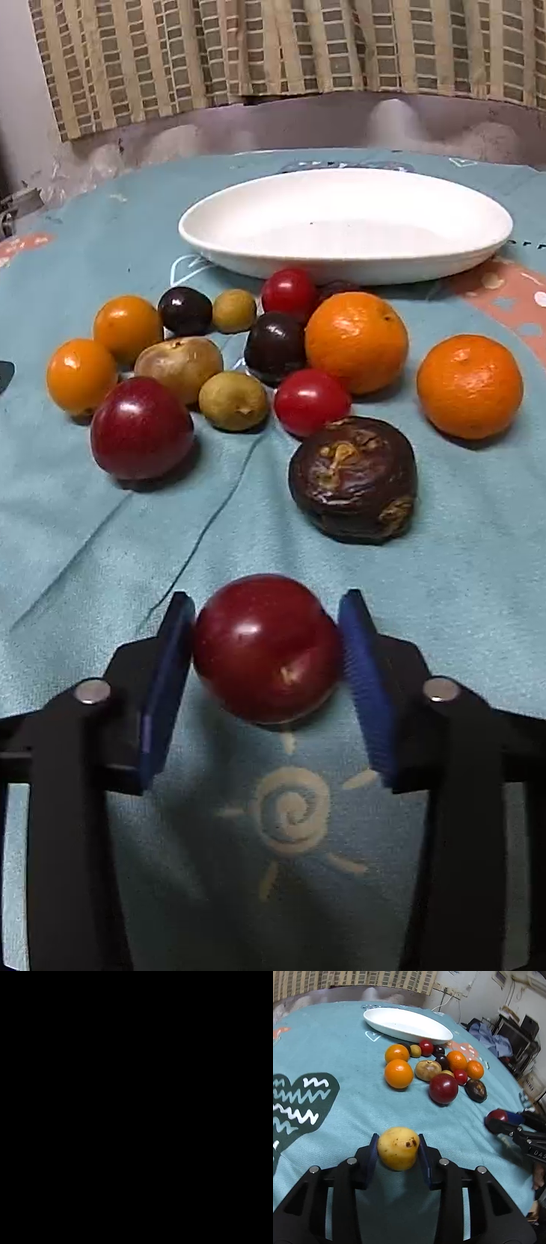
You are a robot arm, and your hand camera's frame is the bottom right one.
[request] Camera distance of point (483,1088)?
[A] 12 cm
[B] 21 cm
[reply] [B] 21 cm
[request] How distant is point (483,1088) from the yellow fruit near (398,1148)?
[A] 12 cm
[B] 19 cm
[reply] [B] 19 cm
[request] Point (328,1110) from point (386,1092), distance?
[A] 8 cm
[B] 5 cm
[reply] [A] 8 cm
[request] Tell me the distance from the viewpoint to the yellow fruit near (398,1148).
[A] 5 cm
[B] 9 cm
[reply] [B] 9 cm
[request] Who is nearer to the camera, point (328,1110) or point (369,1010)?
[A] point (369,1010)
[B] point (328,1110)
[reply] [B] point (328,1110)
[request] i need the depth for point (482,1034)
[A] 49 cm
[B] 344 cm
[C] 94 cm
[D] 180 cm
[reply] [C] 94 cm
[request] What's the depth of point (430,1194) in this frame?
[A] 19 cm
[B] 10 cm
[C] 5 cm
[D] 35 cm
[reply] [B] 10 cm
[request] From point (430,1194), how far is point (369,1010)?
[A] 90 cm
[B] 43 cm
[C] 188 cm
[D] 394 cm
[reply] [B] 43 cm
